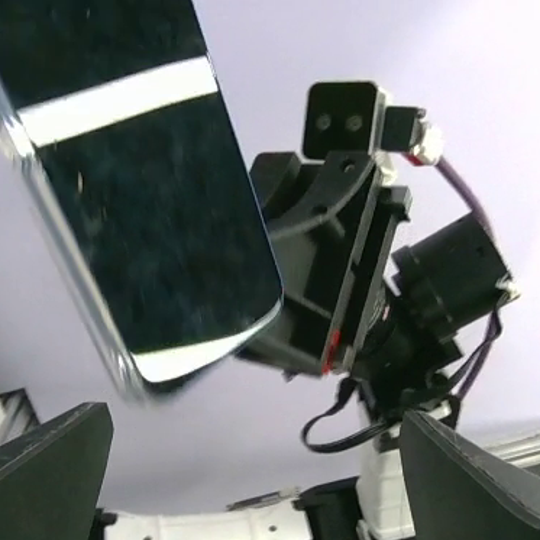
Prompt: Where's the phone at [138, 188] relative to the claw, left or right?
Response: left

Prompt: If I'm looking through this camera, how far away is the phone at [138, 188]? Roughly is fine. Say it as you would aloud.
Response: six inches

